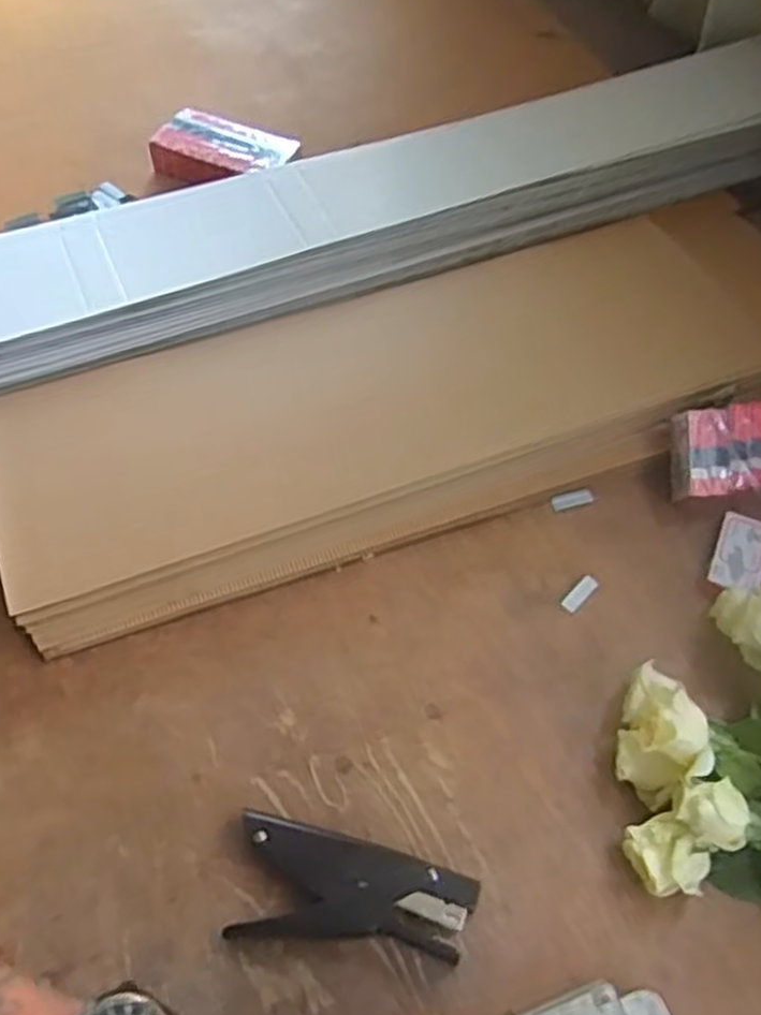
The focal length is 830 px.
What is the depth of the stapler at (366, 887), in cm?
51.8
